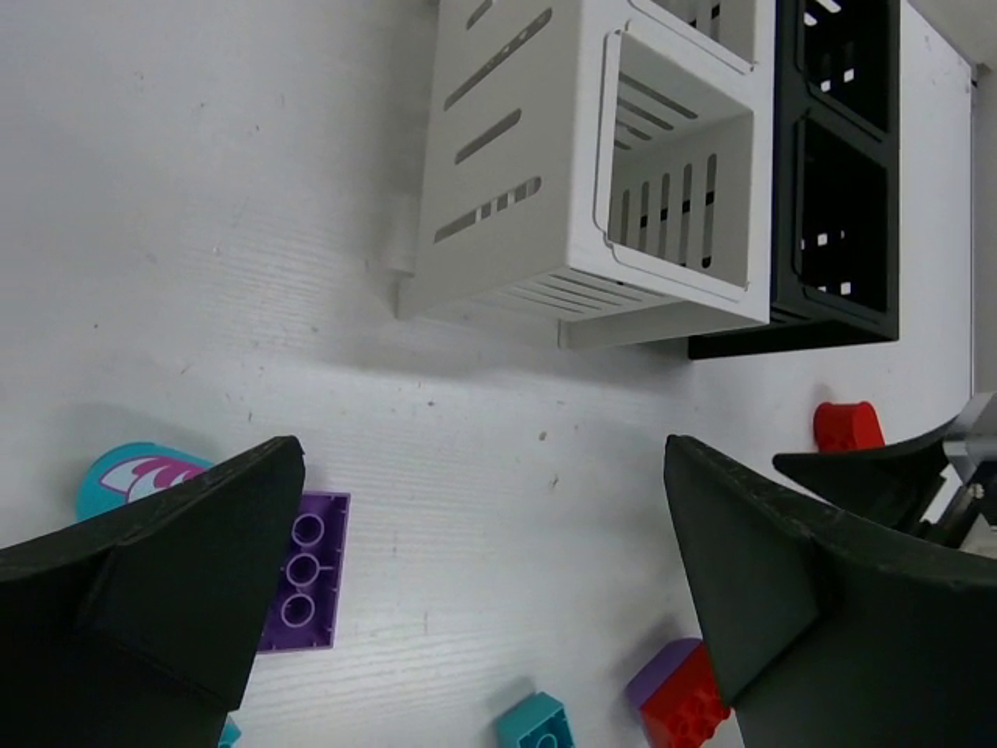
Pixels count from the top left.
Imagine someone sliding the purple lego seen at (302, 608) over to the teal cube seen at (535, 723). Right or left, in the image? -> right
Tell me whether the purple lego seen at (302, 608) needs to go down or up in the image to reach the teal cube seen at (535, 723). -> down
